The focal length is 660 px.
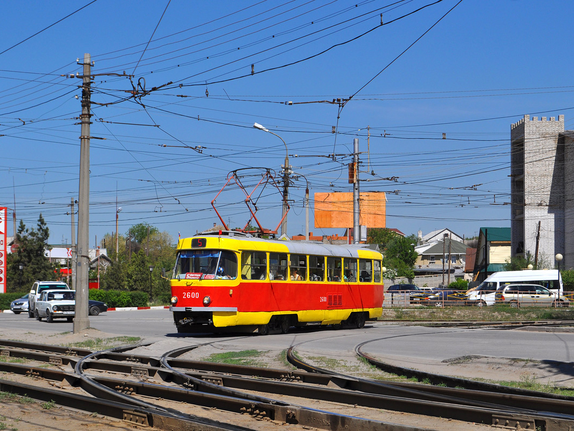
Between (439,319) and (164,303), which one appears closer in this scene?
(439,319)

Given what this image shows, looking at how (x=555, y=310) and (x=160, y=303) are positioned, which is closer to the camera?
(x=555, y=310)

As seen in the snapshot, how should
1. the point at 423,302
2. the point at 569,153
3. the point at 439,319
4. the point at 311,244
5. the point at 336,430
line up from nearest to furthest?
the point at 336,430, the point at 311,244, the point at 439,319, the point at 423,302, the point at 569,153

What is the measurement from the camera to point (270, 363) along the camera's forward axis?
1365cm

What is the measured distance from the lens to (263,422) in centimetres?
778

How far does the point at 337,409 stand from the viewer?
8482mm

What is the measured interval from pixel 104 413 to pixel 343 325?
57.9ft

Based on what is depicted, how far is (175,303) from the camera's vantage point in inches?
768

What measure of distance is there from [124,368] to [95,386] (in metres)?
2.73

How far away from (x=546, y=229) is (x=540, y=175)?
4.74 m

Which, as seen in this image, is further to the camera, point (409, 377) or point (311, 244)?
point (311, 244)

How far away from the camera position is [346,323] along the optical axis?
25.0m

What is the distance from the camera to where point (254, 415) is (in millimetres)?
8009

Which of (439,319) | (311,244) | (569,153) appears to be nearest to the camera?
(311,244)

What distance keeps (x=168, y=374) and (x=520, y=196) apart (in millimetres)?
55569

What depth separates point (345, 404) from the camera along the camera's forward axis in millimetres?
8790

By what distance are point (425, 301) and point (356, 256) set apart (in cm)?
1827

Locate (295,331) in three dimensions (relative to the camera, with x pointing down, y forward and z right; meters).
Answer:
(4.10, 23.17, 0.31)

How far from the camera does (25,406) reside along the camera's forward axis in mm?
8957

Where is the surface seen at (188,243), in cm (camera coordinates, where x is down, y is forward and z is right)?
(84, 1976, -297)

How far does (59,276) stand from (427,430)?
217ft

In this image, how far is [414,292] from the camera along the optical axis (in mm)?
51165

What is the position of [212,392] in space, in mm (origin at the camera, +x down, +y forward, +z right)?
(2613, 9660, -1102)
